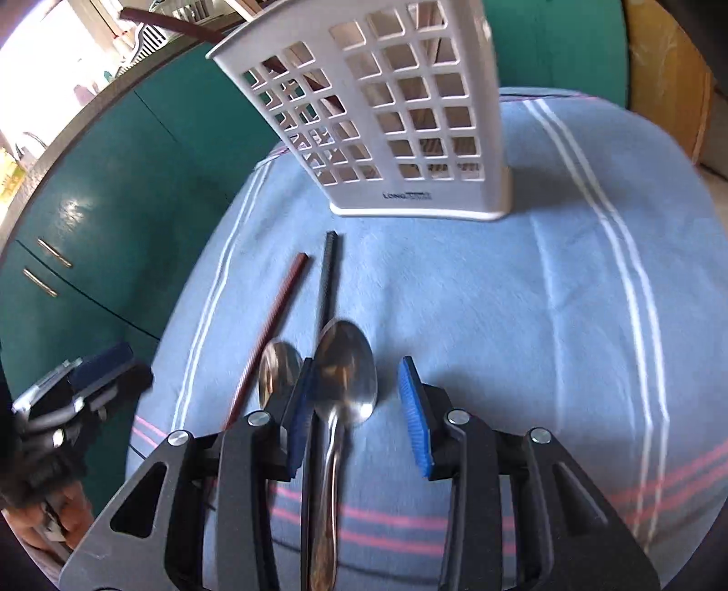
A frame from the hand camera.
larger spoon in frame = yes
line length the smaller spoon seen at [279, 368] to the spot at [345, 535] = 9.8 cm
